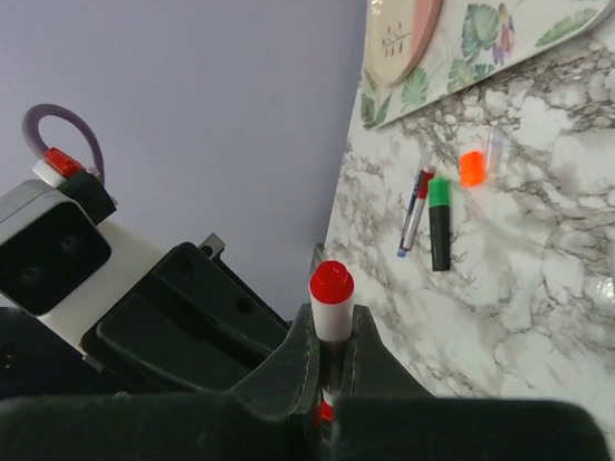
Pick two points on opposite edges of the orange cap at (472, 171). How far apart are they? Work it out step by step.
Physical span ~ 3.4 cm
Opposite edges: (471, 152), (474, 185)
Apparent span = sqrt((474 - 471)**2 + (185 - 152)**2) = 33 px
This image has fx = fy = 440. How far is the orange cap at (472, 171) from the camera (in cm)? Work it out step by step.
Distance from the camera = focal length * physical span / apparent span = 440 * 3.4 / 33 = 45.3 cm
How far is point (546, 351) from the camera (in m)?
0.359
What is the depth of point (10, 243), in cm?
15.6
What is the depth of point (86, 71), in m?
0.649
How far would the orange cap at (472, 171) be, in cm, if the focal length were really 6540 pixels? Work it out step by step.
Distance from the camera = focal length * physical span / apparent span = 6540 * 3.4 / 33 = 673.8 cm
